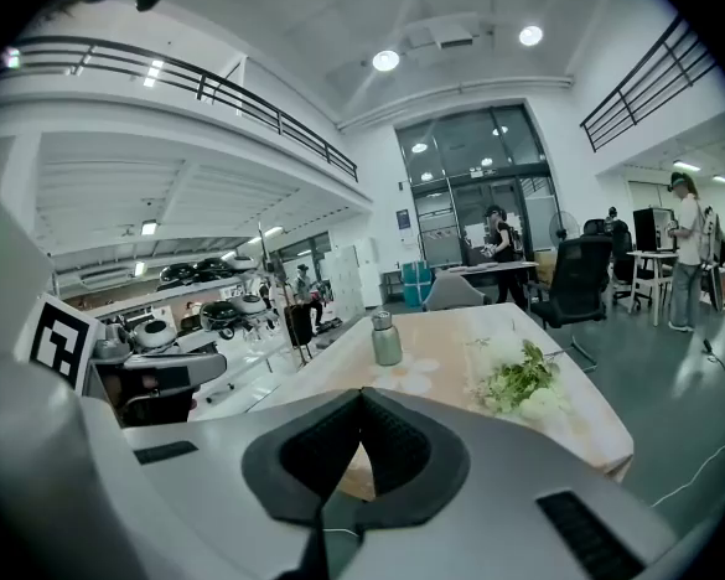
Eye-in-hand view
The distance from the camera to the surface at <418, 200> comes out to 4.28 m.
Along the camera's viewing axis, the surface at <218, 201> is 2.53 m out.
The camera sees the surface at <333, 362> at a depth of 0.54 m.
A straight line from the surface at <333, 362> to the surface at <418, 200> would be 4.69 m long.
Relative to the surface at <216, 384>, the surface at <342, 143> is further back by 3.15 m.
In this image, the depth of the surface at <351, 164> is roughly 4.33 m.
